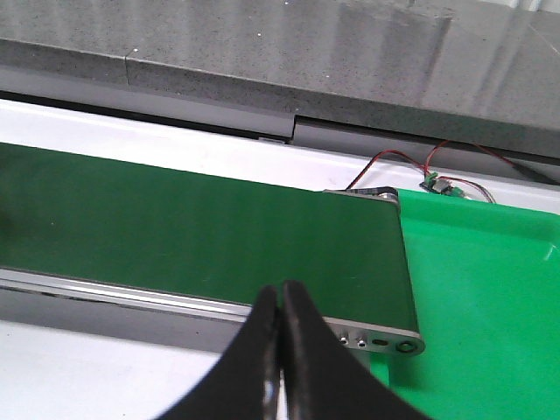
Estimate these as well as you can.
Prompt: What's the z-distance of the surface at 349,92 from the camera, in millimeters?
Response: 558

Prompt: In this image, is the surface at 459,402 over 800 mm away from the camera? Yes or no?
Response: no

Prompt: Tell me: the surface at 210,310 or the surface at 506,368, which is nearer the camera?
Response: surface at 210,310

